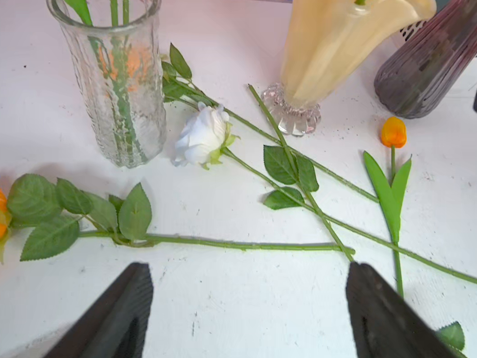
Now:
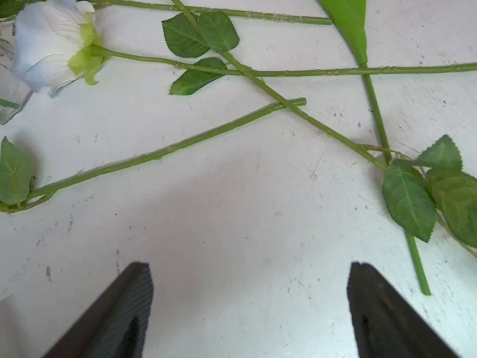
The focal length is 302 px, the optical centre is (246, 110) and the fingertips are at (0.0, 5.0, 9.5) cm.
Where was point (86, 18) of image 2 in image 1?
[226, 126]
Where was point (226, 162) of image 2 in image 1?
[291, 274]
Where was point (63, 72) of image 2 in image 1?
[202, 157]
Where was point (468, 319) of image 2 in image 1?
out of view
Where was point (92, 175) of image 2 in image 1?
[190, 241]
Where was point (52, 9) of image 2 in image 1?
[215, 114]
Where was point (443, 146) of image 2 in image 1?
[455, 328]
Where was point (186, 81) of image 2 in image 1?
[275, 198]
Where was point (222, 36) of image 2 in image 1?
[309, 179]
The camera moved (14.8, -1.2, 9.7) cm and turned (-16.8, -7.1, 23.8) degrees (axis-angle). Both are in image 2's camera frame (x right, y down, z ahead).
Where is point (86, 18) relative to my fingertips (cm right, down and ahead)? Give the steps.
Match in image 1: (226, 126)
Lens distortion: small
With the camera's turn undone = (226, 126) rotated by (16.8, 7.1, -23.8) degrees = (252, 38)
Parallax in x = 252 - 86 = 166 px
Pixels from centre = 252 - 246 = 6 px
Depth = (focal length · move right - pixels from centre · move ahead) / parallax = (302 · 14.8 - 6 · 9.7) / 166 = (4469.6 - 58.2) / 166 = 4411.4 / 166 = 26.6 cm
Right of the camera ≈ -14.1 cm
Down from the camera ≈ -7.6 cm
Offset = (right, down, depth) - fingertips = (-14.1, -7.6, 26.6) - (0.0, 5.0, 9.5) = (-14.1, -12.6, 17.1) cm
Between the fingers? no
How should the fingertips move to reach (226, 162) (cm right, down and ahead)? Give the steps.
Match in image 1: (291, 274)
Lens distortion: small
With the camera's turn undone = (291, 274) rotated by (16.8, 7.1, -23.8) degrees = (365, 142)
Parallax in x = 365 - 226 = 139 px
Pixels from centre = 365 - 246 = 119 px
Depth = (focal length · move right - pixels from centre · move ahead) / parallax = (302 · 14.8 - 119 · 9.7) / 139 = (4469.6 - 1154.3) / 139 = 3315.3 / 139 = 23.9 cm
Right of the camera ≈ -1.6 cm
Down from the camera ≈ 3.9 cm
Offset = (right, down, depth) - fingertips = (-1.6, 3.9, 23.9) - (0.0, 5.0, 9.5) = (-1.6, -1.1, 14.4) cm
Between the fingers? no
